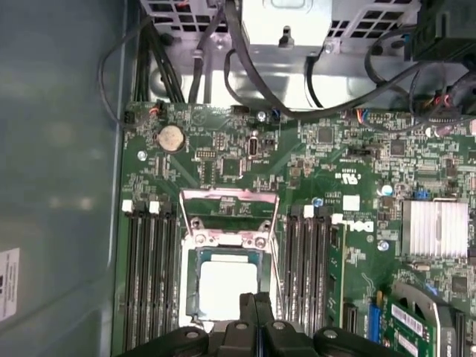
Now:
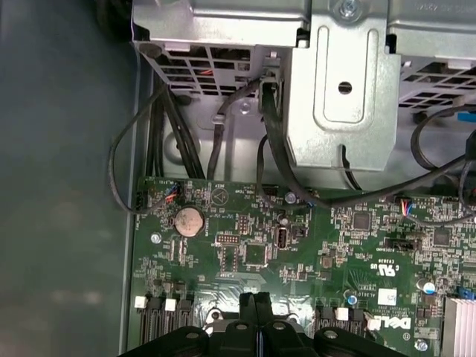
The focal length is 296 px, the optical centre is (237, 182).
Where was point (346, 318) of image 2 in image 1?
[311, 215]
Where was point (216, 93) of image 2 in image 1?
[193, 28]
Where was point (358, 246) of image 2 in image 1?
[323, 158]
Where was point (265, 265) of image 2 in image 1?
[240, 176]
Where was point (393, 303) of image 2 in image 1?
[357, 209]
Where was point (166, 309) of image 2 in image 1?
[151, 211]
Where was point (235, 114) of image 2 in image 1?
[212, 50]
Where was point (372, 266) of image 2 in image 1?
[336, 175]
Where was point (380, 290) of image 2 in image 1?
[344, 197]
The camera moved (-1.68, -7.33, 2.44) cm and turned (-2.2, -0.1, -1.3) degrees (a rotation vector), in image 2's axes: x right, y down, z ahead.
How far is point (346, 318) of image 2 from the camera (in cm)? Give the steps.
Match in image 1: (311, 215)
Lens distortion: small
Corrected for the turn = (311, 215) rotated by (2.2, 0.1, 1.3) degrees = (311, 205)
Parallax in y = 205 − 318 = -113 px
Pixels from centre = 205 − 182 = 23 px
Depth = (focal length × move down − pixels from centre × move ahead) ÷ parallax = (296 × (-7.33) − 23 × 2.44) ÷ (-113) = (-2169.68 − 56.12) ÷ (-113) = -2225.8 ÷ (-113) = 19.7 cm
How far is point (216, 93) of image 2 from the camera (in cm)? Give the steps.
Match in image 1: (193, 28)
Lens distortion: small
Corrected for the turn = (193, 28) rotated by (2.2, 0.1, 1.3) degrees = (196, 12)
Parallax in y = 12 − 93 = -81 px
Pixels from centre = 12 − 182 = -170 px
Depth = (focal length × move down − pixels from centre × move ahead) ÷ parallax = (296 × (-7.33) − (-170) × 2.44) ÷ (-81) = (-2169.68 − (-414.8)) ÷ (-81) = -1754.88 ÷ (-81) = 21.7 cm
